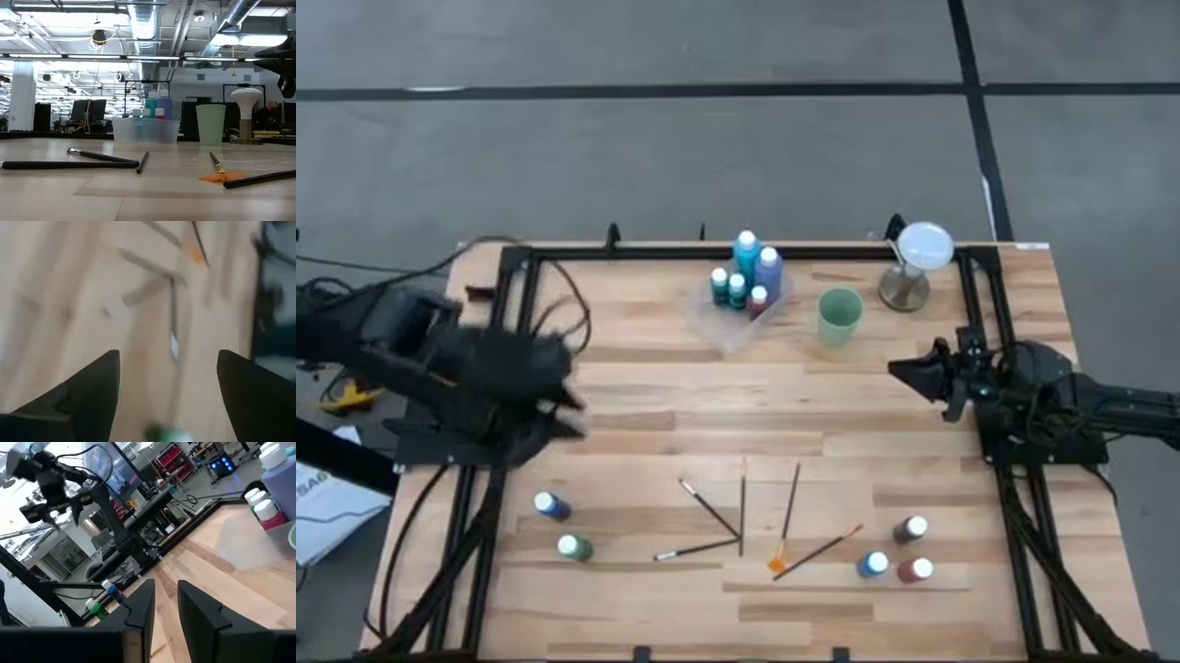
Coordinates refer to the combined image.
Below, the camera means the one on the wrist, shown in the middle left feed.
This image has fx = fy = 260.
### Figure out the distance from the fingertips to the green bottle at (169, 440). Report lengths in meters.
Roughly 0.245 m.

